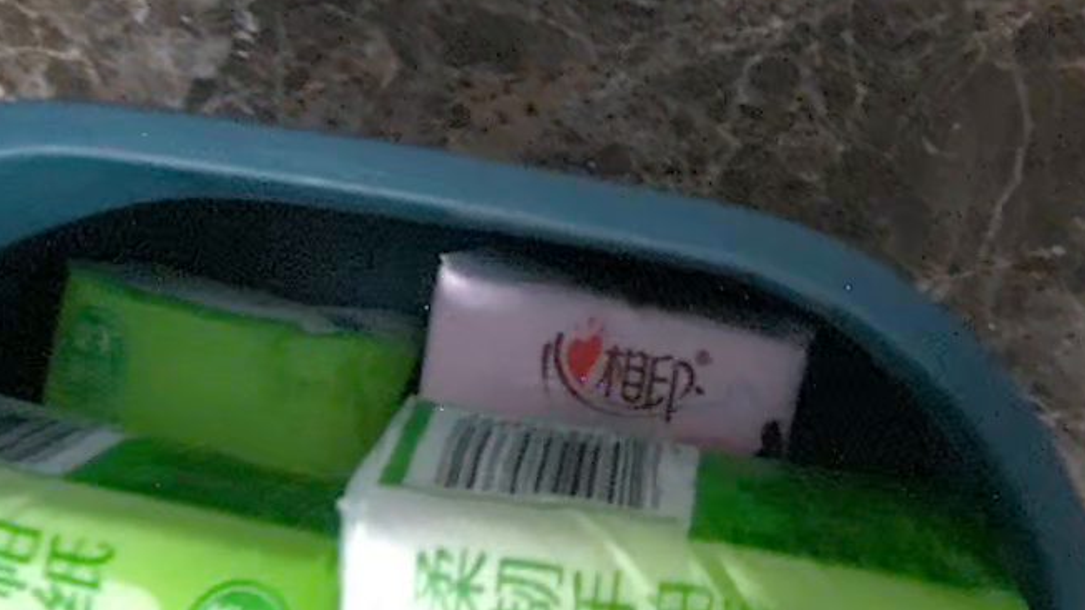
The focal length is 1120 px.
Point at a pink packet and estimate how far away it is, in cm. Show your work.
Location: (540, 346)
Edges: (431, 322), (797, 386)
Size in pixels = sqrt((797 - 431)^2 + (386 - 322)^2) = 372 px
Physical size ≈ 4.9 cm
Distance = focal length * physical size / size in pixels = 1120 * 4.9 / 372 = 14.8 cm
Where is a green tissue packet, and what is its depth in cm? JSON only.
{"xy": [274, 381], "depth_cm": 15.1}
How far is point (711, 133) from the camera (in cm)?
18.3
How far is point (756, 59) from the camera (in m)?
0.182
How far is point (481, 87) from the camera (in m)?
0.185
